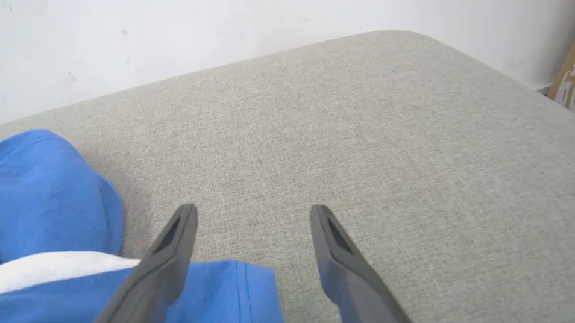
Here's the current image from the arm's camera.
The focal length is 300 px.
Depth reading at point x=501, y=111? ~26.8 cm
closer to camera: point x=297, y=298 or point x=198, y=67? Point x=297, y=298
Point x=135, y=212 vs point x=23, y=84, which is nearer the lens? Point x=135, y=212
Less than 10 cm from the camera: is that where point x=500, y=153 is? Return a boolean. False
Please report the distance between the lens and point x=394, y=120. ~26.3 cm
